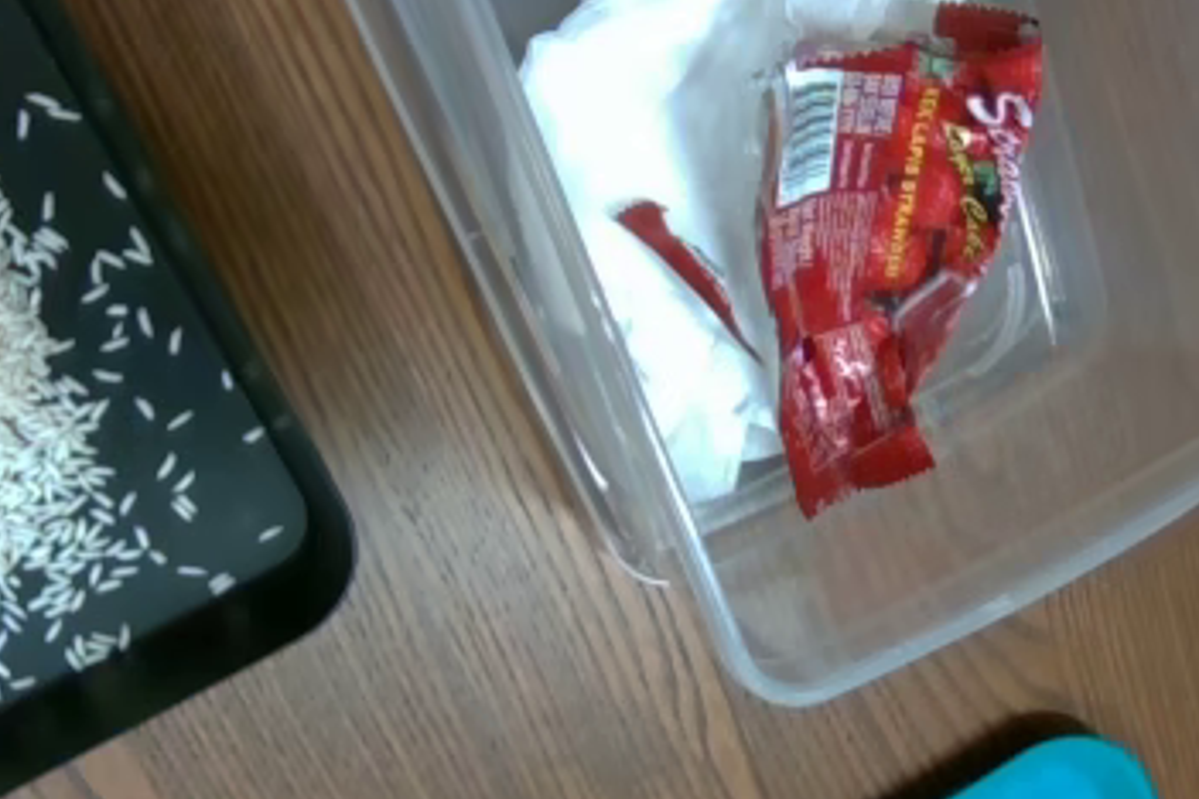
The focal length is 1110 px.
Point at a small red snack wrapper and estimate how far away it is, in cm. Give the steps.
Position in the image: (903, 121)
Opposite edges: (862, 485), (912, 41)
Apparent size = sqrt((912 - 862)**2 + (485 - 41)**2) = 447 px
True size ~ 11.3 cm
Depth = focal length * true size / apparent size = 1110 * 11.3 / 447 = 28.1 cm
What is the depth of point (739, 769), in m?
0.371
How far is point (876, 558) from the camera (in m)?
0.312
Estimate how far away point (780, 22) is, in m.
0.259
